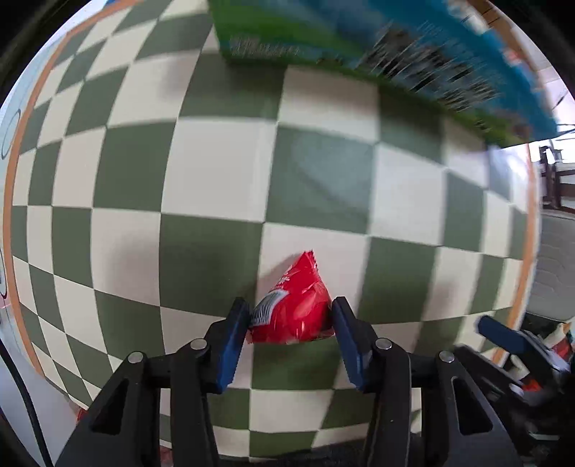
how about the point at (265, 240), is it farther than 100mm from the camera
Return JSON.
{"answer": true}
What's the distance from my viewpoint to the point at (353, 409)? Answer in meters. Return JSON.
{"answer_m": 0.187}
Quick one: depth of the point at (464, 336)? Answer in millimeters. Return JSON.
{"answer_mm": 198}
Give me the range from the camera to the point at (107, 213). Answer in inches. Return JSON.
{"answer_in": 5.4}
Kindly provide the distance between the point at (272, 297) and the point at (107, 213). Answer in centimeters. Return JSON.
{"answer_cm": 15.4}
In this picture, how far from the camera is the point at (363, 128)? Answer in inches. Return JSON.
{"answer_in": 6.0}
